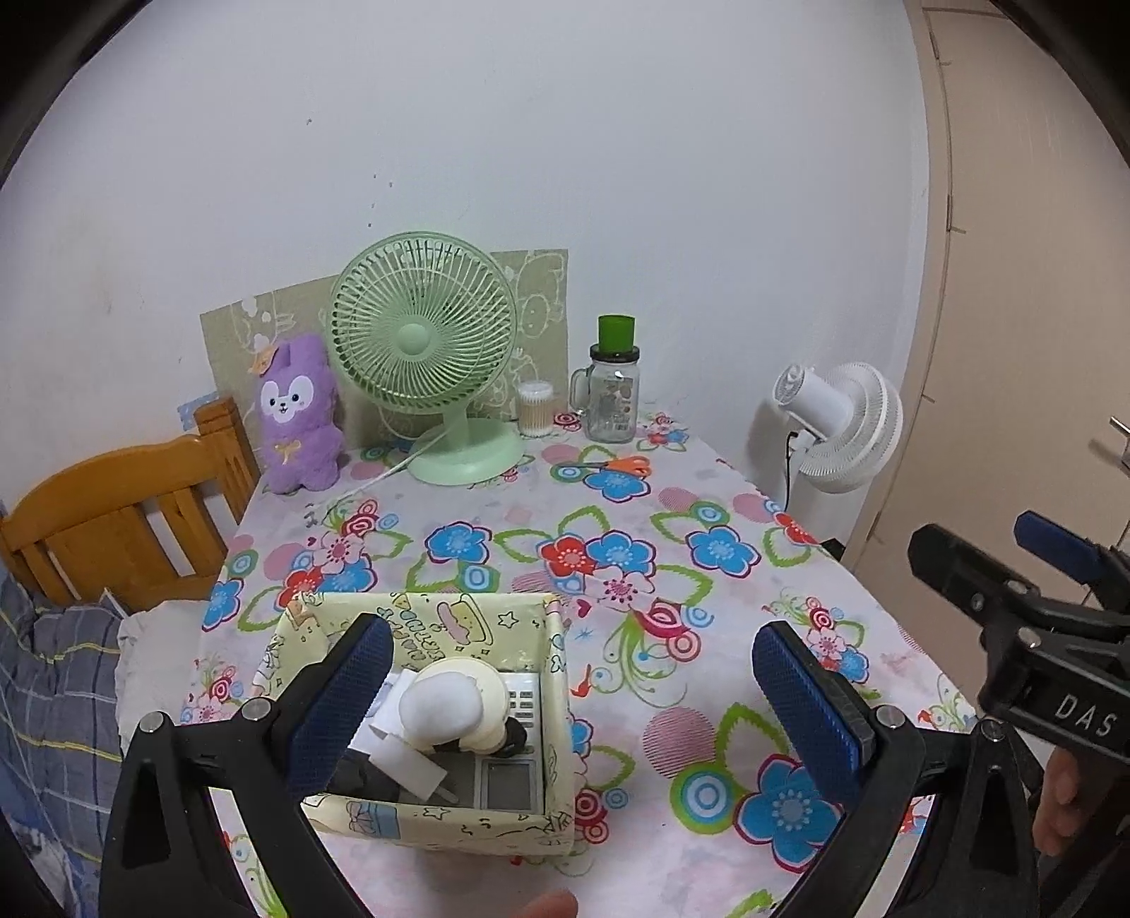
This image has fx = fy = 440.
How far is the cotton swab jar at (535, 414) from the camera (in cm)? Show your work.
Actual size ≈ 8.7 cm
Endpoints: (535, 380), (535, 436)
Apparent size = 436 - 380 = 56 px
Distance from the camera = focal length * actual size / apparent size = 440 * 8.7 / 56 = 68.4 cm
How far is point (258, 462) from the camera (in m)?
0.593
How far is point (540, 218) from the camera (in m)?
0.561
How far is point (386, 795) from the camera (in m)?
0.220
